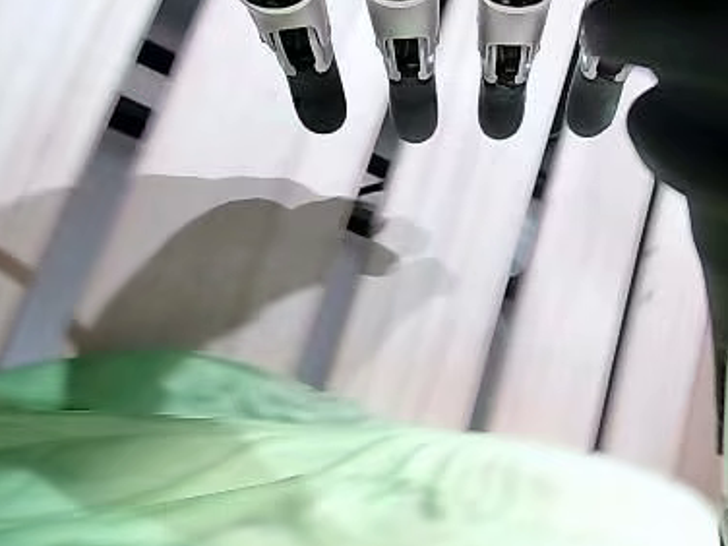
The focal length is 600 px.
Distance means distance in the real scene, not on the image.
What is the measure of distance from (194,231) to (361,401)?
0.08 m

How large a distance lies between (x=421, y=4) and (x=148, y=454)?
133 millimetres

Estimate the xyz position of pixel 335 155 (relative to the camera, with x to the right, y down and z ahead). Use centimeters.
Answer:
(-0.9, -3.9, 20.5)

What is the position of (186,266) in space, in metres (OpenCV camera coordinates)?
(-0.050, -0.002, 0.187)

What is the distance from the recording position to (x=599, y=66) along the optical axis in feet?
0.44

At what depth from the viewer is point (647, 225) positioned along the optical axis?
26.8 cm

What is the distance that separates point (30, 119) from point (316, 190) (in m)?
0.08

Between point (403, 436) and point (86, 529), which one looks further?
point (403, 436)

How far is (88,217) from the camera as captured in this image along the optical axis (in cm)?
17.4

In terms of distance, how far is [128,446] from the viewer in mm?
172

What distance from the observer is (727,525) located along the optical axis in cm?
7.5

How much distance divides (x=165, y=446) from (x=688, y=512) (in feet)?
0.73

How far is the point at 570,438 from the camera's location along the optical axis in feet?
0.85

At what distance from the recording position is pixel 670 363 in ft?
0.92

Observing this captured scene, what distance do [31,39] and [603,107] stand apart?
14.4 cm

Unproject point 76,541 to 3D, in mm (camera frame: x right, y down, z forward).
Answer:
(-64, 61, 151)

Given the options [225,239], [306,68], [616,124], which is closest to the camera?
[306,68]

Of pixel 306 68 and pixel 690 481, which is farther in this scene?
pixel 690 481

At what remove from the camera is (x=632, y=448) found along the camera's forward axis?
274mm

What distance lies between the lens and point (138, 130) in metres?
0.18

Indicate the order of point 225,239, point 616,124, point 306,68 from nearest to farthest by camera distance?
point 306,68
point 225,239
point 616,124

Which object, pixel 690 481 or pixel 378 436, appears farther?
pixel 690 481

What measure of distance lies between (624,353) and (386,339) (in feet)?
0.41
